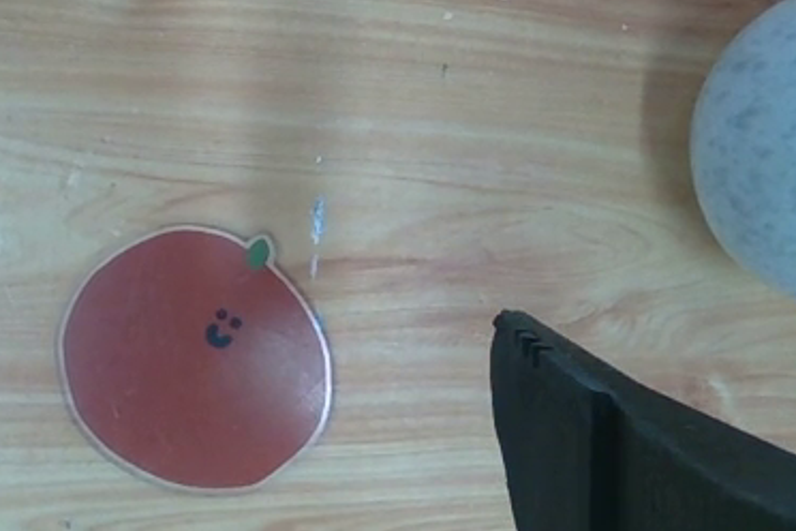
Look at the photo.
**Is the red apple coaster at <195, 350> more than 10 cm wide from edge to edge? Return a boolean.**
False

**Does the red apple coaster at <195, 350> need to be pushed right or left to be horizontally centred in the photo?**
Right

